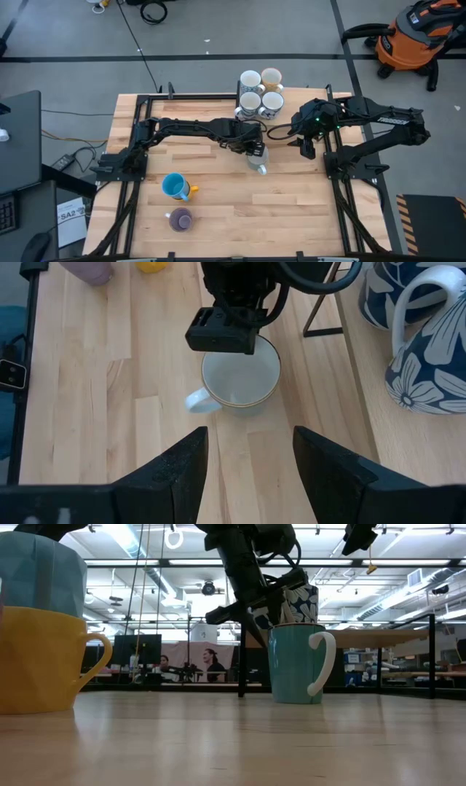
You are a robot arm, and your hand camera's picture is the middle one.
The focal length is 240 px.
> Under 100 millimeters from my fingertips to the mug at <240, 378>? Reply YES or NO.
NO
